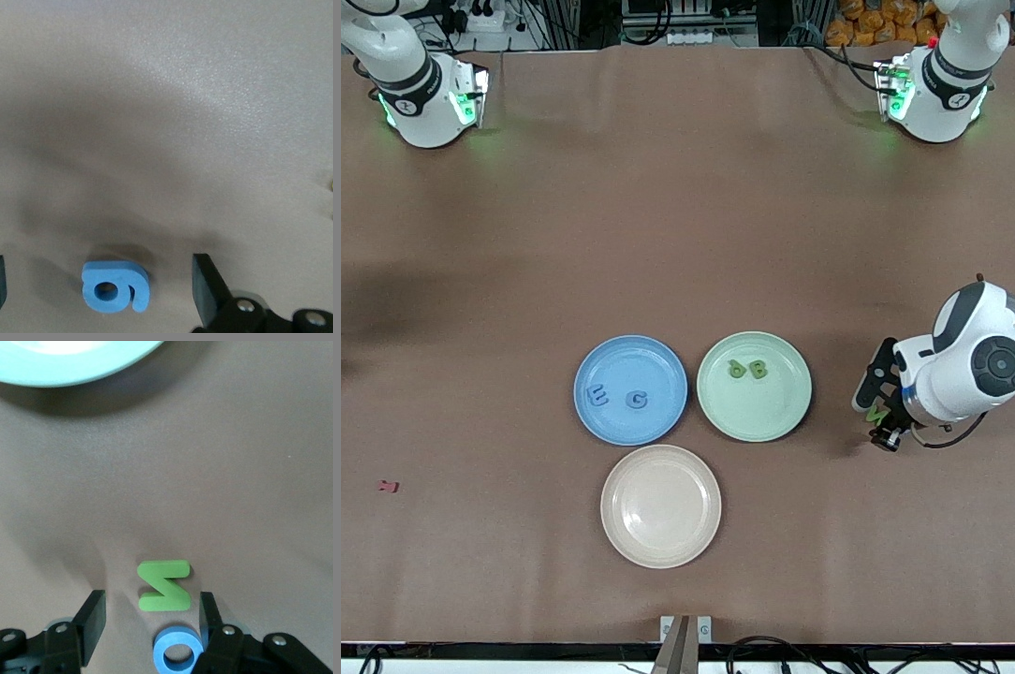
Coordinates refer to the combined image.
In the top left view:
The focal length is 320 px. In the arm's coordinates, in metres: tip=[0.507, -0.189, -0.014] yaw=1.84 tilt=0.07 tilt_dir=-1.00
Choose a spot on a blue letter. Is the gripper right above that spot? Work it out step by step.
Blue letter: at (114, 288)
Going straight down, the gripper lands at: (99, 260)
Offset right in the picture ≈ 0.008 m
Offset up in the picture ≈ -0.013 m
Picture right, in the arm's axes = (cos(yaw), sin(yaw)) = (cos(1.84), sin(1.84)) = (-0.266, 0.964)
Picture up, in the arm's axes = (-sin(yaw), cos(yaw)) = (-0.964, -0.266)
Move = offset right × picture right + offset up × picture up = 0.008 × (-0.266, 0.964) + (-0.013) × (-0.964, -0.266) = (0.010, 0.011) m
Goal = tip + move = (0.507, -0.189) + (0.010, 0.011) = (0.517, -0.178) m
Distance to move = √(0.010² + 0.011²) = 0.015 m
Lined up (within 0.02 m)? 0.015 < 0.02, so yes
